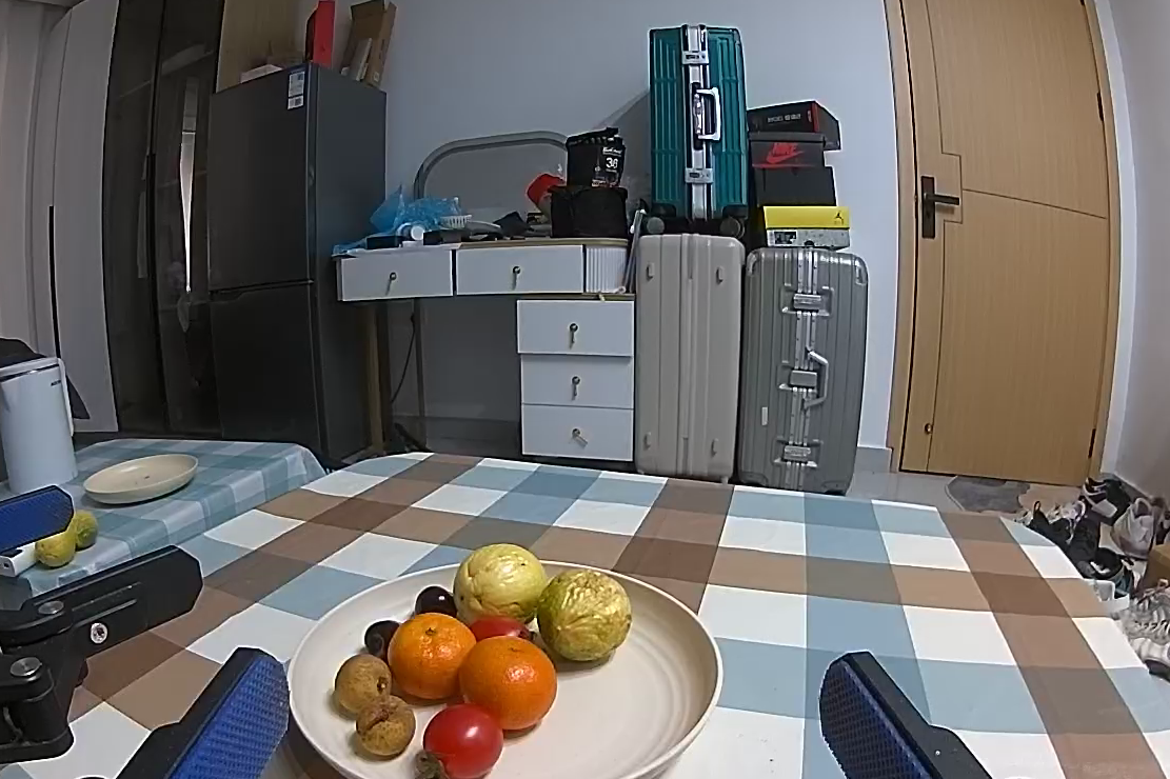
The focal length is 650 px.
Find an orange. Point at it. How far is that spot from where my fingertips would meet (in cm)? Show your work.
Where the fingertips would meet: at (560, 657), depth ≈ 12.9 cm
Orange: at (510, 675), depth ≈ 25.9 cm
Forward = object depth - fingertip depth = 25.9 - 12.9 = 13.0 cm
Right of the fingertips ≈ -2.0 cm
Down from the fingertips ≈ 4.5 cm
Distance = √(forward² + right² + down²) = √(13.0² + (-2.0)² + 4.5²) = 13.9 cm
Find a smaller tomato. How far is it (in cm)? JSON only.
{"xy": [462, 737], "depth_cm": 23.2}
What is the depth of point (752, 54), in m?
1.895
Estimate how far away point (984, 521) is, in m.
0.500
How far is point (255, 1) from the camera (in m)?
1.965
